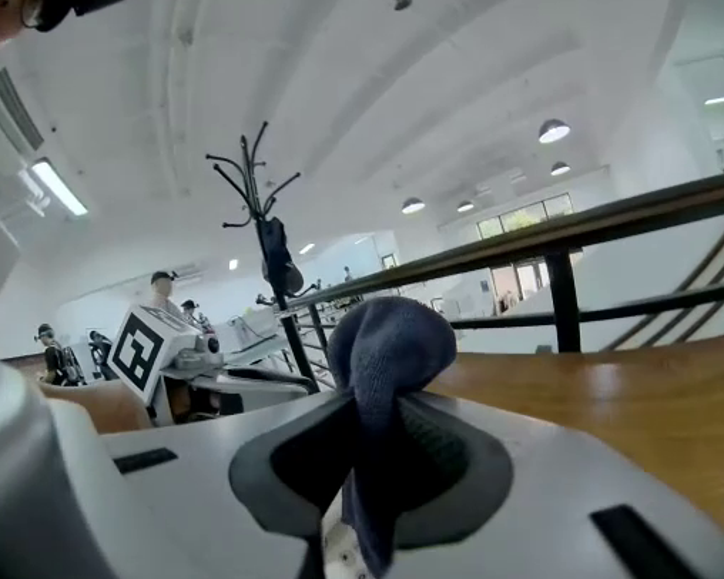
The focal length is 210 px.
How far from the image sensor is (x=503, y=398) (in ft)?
1.11

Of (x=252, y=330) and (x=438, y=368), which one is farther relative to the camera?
(x=252, y=330)

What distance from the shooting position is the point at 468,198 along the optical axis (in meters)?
6.34

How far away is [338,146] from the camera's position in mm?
4278

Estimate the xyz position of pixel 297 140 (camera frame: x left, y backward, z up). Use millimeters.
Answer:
(1327, -3711, 2965)

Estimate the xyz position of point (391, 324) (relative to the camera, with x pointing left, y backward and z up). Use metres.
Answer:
(-0.014, -0.104, -0.017)

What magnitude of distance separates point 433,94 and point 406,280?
4721 mm

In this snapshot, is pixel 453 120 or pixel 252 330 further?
pixel 453 120

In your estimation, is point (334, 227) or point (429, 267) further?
point (334, 227)

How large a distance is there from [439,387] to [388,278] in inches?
18.06

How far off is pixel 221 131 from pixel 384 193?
432.5 centimetres

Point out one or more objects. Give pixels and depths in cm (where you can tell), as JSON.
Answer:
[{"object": "coat stand", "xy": [265, 243], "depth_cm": 77.6}, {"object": "dark blue cloth", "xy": [384, 340], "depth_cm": 10.1}, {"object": "keypad", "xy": [338, 562]}]

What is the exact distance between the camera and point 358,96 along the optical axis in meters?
3.08

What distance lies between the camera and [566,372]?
0.31 m

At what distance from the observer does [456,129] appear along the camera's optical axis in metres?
4.21

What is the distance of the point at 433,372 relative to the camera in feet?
0.34

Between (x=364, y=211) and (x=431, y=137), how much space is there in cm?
267.7

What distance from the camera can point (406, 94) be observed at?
3.21 metres
